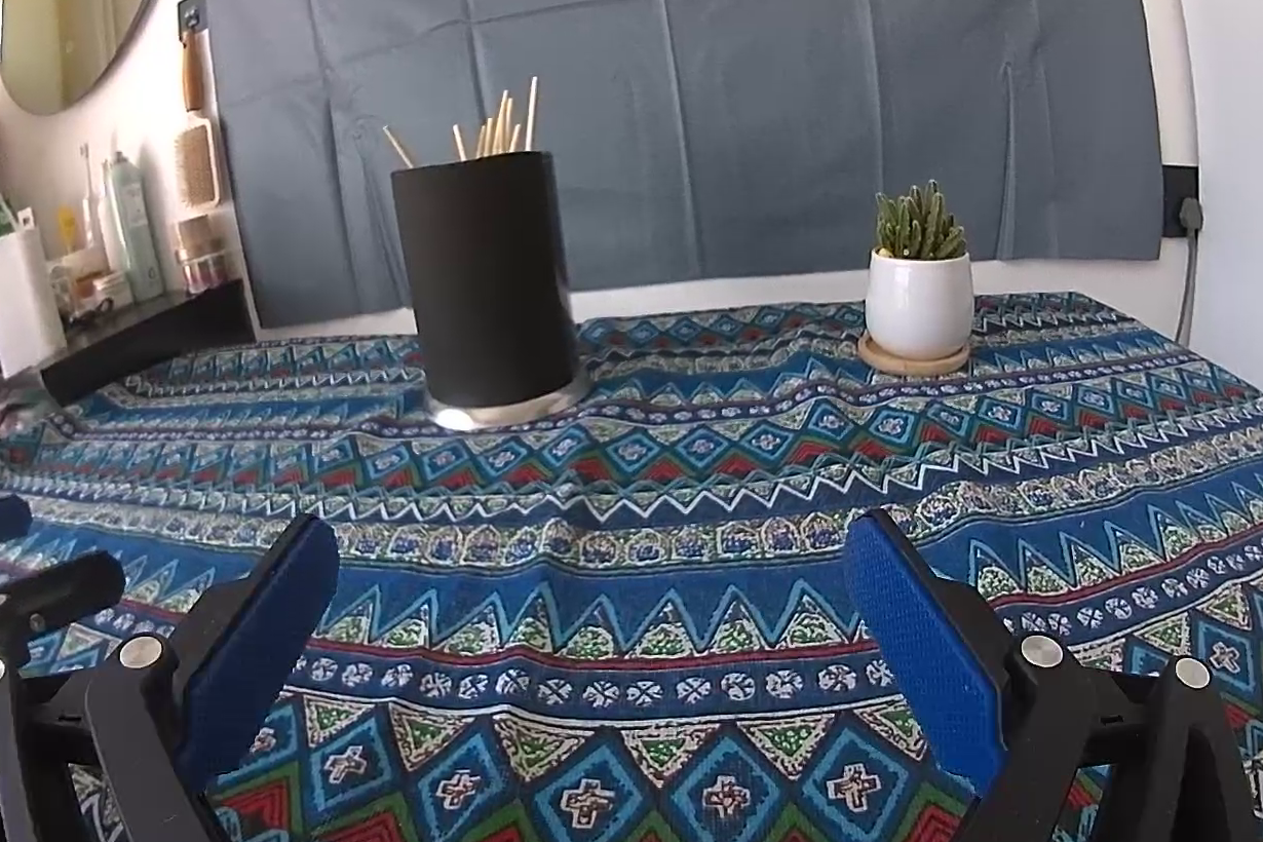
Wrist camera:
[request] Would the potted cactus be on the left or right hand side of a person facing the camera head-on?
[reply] left
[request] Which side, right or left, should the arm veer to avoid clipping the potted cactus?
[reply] left
